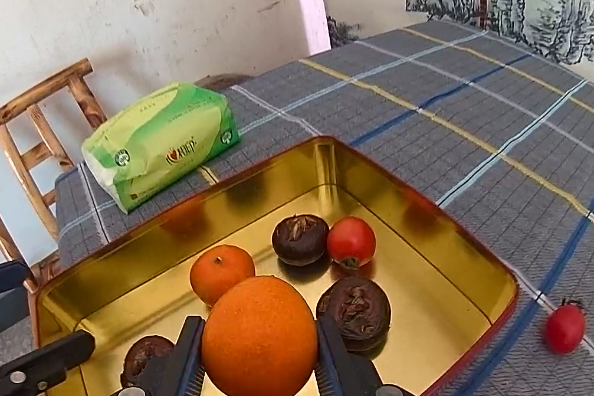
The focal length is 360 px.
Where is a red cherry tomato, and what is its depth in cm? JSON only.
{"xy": [560, 343], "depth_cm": 14.6}
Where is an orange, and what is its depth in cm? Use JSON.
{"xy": [259, 337], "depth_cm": 9.7}
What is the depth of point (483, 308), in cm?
18.0
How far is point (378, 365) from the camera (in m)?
0.185
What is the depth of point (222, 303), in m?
0.111
